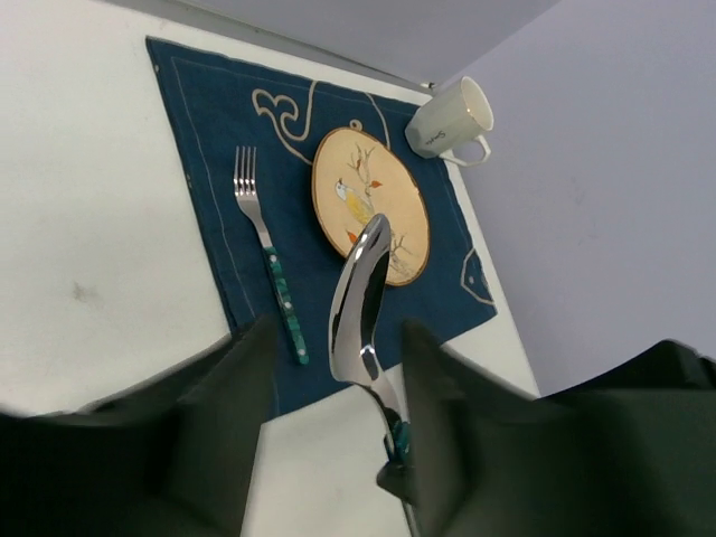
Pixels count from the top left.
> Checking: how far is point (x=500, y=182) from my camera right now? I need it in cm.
Maybe 78.0cm.
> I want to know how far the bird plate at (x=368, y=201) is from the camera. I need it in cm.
The depth is 54.0cm.
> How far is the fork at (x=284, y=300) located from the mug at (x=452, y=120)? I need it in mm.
Straight line: 363mm.
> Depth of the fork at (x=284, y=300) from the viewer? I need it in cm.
The camera is 40.8cm from the fork at (x=284, y=300).
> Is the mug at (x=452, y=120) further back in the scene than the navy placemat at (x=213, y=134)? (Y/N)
Y
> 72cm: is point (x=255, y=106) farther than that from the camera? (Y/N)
N
